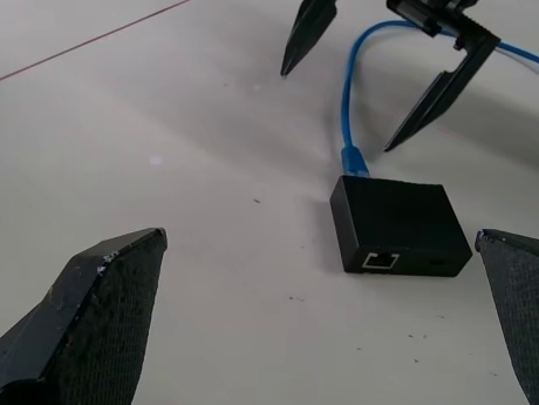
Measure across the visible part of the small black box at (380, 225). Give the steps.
Real size ≈ 5.9 cm
Edge pixels: (334, 223), (462, 229)
Size in pixels = √((462 - 334)² + (229 - 223)²) = 128 px
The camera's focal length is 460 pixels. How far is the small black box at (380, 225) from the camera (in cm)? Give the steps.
Depth = focal length · real size / size in pixels = 460 · 5.9 / 128 = 21.2 cm
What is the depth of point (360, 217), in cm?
20.6
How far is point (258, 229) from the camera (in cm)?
21.1
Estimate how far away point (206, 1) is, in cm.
36.4
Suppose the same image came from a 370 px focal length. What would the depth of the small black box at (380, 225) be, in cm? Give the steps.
Depth = focal length · real size / size in pixels = 370 · 5.9 / 128 = 17.1 cm
